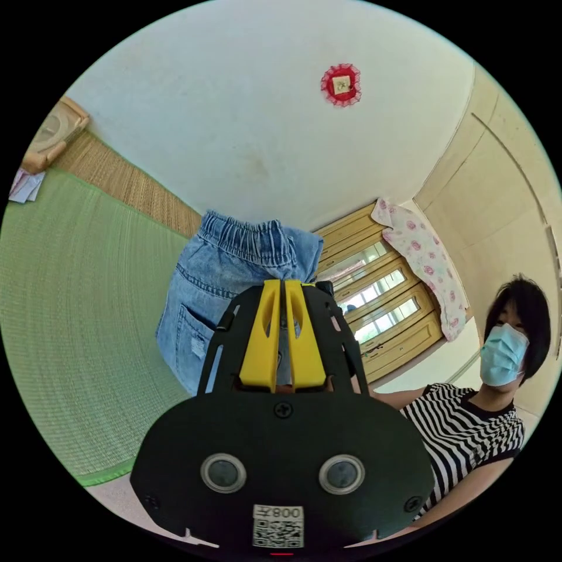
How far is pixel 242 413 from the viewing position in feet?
0.150

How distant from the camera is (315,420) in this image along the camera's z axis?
0.044 meters

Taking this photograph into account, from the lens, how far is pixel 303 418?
0.147 feet

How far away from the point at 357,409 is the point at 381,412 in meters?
0.010

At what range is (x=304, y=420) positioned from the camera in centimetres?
4.4

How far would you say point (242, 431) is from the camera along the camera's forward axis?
0.041m

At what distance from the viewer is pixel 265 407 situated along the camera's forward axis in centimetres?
4.8

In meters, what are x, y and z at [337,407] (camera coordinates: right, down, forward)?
(0.018, 0.042, 0.047)

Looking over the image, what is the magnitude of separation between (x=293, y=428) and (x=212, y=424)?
0.028 metres

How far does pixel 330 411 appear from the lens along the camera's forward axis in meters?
0.046

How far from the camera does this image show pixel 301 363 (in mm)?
69

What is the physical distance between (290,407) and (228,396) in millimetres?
23

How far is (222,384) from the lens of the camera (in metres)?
0.059

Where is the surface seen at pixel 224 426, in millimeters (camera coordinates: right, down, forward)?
(-20, 47, 41)

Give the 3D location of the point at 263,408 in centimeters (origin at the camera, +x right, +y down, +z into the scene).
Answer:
(-0.8, 4.2, 4.8)
